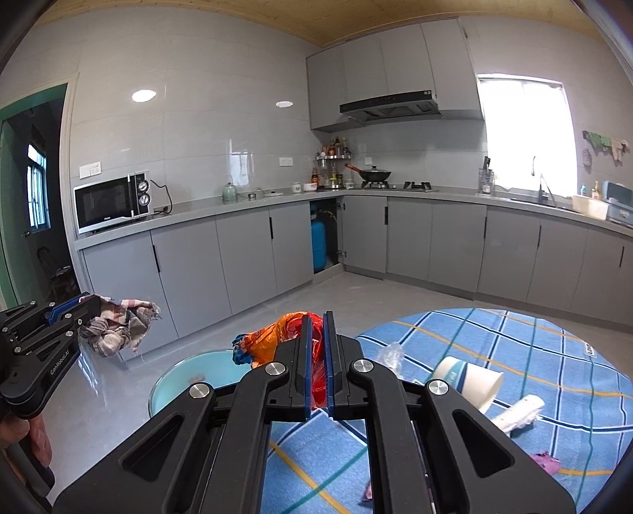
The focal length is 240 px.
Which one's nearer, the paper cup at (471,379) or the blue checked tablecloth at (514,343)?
The paper cup, by the look of it.
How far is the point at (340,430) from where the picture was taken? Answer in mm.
Maybe 232 mm.
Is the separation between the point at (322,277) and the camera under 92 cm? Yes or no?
no
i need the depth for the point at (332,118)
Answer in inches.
The camera is 88.2 in from the point at (332,118).
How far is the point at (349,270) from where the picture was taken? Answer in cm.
The depth is 235.3 cm.
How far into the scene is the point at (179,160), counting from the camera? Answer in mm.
The depth is 1553 mm.
